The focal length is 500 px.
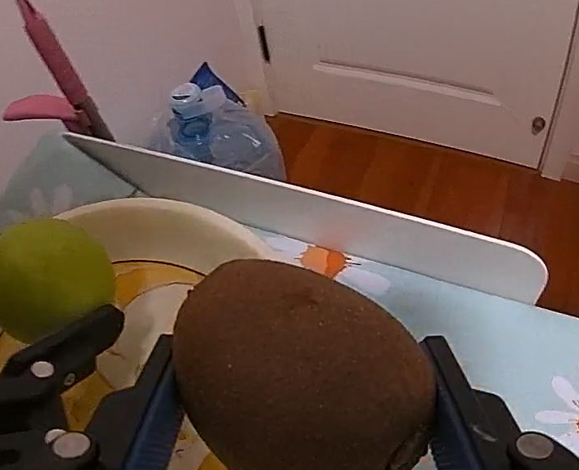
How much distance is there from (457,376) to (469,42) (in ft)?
3.530

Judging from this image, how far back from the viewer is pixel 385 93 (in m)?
1.229

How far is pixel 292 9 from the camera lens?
113.3 centimetres

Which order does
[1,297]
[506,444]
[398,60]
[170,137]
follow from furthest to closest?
[398,60], [170,137], [1,297], [506,444]

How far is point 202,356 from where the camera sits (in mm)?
102

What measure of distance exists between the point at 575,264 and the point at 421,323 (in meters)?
1.009

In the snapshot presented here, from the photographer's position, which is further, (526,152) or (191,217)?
(526,152)

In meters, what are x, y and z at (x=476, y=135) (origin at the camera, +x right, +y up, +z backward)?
(0.477, 0.253, -1.205)

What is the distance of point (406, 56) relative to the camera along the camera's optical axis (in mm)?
1113

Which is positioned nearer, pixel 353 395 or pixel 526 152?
pixel 353 395

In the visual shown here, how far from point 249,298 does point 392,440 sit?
4.1cm

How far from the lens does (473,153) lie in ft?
4.141

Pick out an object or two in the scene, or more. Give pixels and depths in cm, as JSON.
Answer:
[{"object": "kiwi", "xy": [306, 384], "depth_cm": 9.1}]

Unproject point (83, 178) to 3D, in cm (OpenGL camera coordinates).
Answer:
(-11.5, 3.1, -26.4)

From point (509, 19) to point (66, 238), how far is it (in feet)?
3.341

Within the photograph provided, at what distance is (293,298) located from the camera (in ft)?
0.339

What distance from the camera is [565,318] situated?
20.1cm

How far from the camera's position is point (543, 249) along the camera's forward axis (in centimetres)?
106.1
